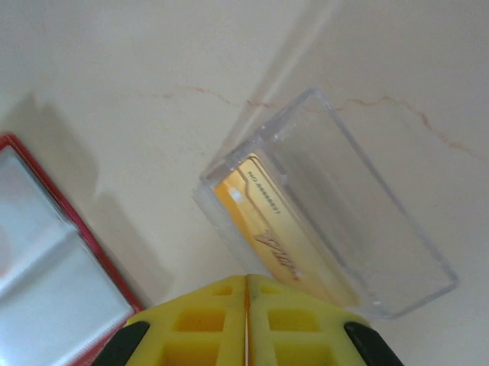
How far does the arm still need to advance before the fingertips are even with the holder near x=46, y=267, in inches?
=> around 3.0 in
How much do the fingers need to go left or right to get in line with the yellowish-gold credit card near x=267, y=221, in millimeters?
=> 10 mm right
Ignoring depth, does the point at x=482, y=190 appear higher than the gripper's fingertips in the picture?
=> yes
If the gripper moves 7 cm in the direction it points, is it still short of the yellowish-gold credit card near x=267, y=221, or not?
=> no
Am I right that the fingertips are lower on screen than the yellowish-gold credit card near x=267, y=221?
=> yes
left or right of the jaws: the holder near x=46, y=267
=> left
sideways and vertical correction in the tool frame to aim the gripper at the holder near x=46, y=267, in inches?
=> 5.0 in left and 2.4 in down
